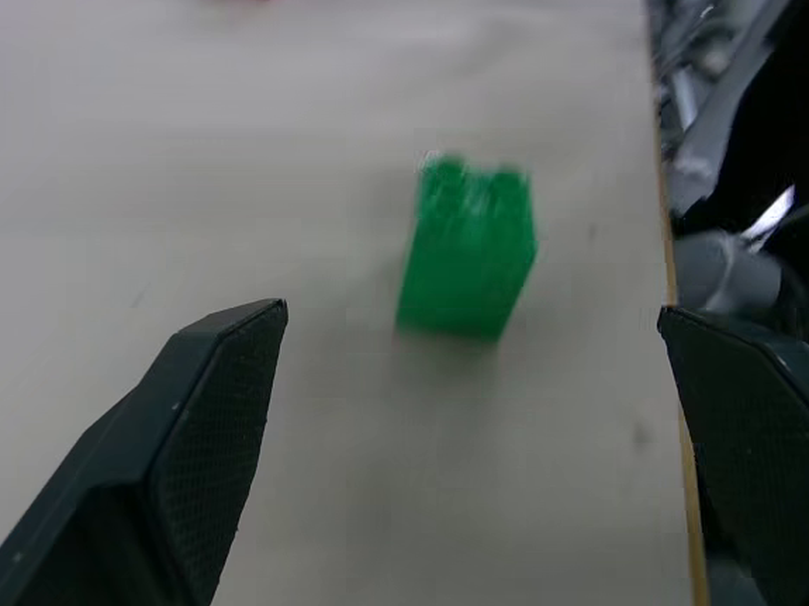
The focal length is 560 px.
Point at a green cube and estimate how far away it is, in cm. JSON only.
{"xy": [472, 256], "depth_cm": 14.5}
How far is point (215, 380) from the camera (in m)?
0.070
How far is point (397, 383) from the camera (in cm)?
15.3
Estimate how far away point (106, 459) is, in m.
0.058
